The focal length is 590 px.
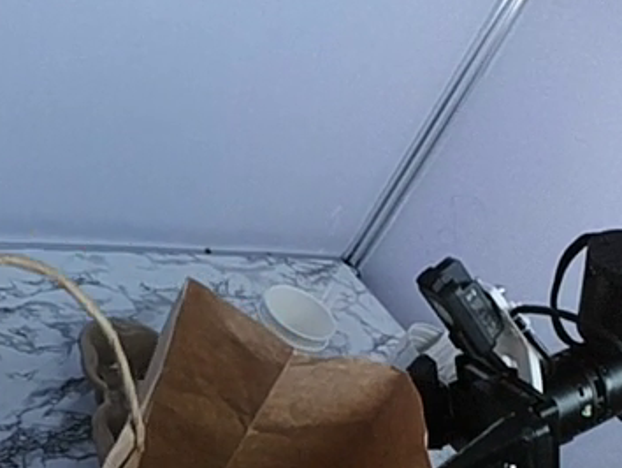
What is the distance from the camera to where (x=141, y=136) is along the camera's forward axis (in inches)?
29.68

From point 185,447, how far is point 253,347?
7.4cm

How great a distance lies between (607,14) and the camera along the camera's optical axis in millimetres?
865

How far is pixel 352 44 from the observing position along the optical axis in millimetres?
867

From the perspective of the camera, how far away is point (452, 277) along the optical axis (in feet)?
1.034

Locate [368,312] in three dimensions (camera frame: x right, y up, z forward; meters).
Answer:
(0.098, -0.133, 1.010)

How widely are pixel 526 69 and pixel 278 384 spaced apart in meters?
0.884

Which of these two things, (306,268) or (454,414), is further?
(306,268)

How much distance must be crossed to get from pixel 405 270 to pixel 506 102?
0.368 meters

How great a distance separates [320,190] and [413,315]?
299mm

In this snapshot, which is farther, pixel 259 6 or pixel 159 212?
pixel 159 212

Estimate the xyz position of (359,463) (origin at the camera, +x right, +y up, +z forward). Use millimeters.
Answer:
(25, -109, 270)

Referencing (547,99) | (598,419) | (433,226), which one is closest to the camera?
(598,419)

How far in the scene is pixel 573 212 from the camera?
2.940ft

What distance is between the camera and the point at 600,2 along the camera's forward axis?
87.3 centimetres

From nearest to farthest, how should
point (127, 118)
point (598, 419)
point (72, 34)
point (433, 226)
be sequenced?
1. point (598, 419)
2. point (72, 34)
3. point (127, 118)
4. point (433, 226)

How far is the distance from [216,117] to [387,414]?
2.026 feet

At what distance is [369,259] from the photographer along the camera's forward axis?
3.923ft

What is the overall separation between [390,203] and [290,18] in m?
0.466

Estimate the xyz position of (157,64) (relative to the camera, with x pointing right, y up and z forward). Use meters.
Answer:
(-0.186, 0.215, 0.705)

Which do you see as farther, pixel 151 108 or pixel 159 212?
pixel 159 212

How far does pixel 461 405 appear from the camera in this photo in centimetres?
36.5

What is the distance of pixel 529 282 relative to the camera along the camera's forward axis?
0.942 metres
